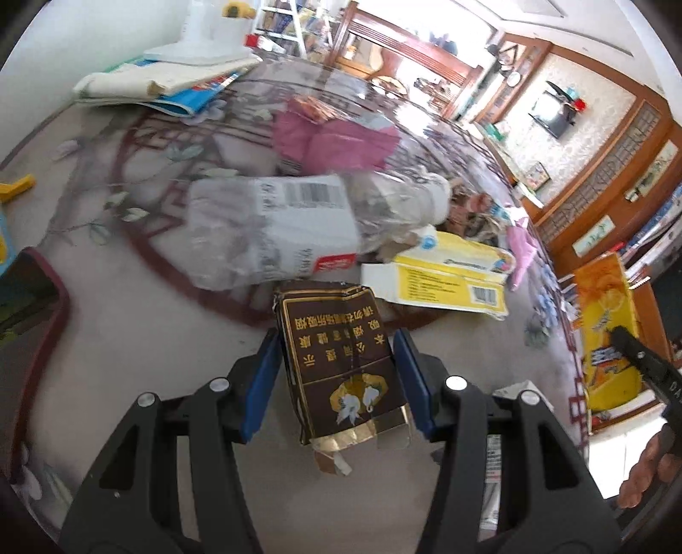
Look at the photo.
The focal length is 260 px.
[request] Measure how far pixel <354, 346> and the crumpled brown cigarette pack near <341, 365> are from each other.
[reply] 0.4 in
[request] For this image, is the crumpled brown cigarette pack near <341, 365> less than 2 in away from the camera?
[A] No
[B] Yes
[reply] [A] No
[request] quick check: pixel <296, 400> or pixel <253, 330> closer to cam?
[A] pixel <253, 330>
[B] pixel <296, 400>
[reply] [B] pixel <296, 400>
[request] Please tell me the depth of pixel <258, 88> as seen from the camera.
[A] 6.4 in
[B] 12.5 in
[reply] [B] 12.5 in
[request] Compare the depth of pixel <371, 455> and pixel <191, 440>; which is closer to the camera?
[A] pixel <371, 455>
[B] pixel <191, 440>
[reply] [B] pixel <191, 440>
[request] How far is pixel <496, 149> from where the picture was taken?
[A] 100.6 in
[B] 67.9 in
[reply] [A] 100.6 in
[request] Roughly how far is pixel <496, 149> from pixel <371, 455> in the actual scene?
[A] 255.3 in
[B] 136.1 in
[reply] [B] 136.1 in
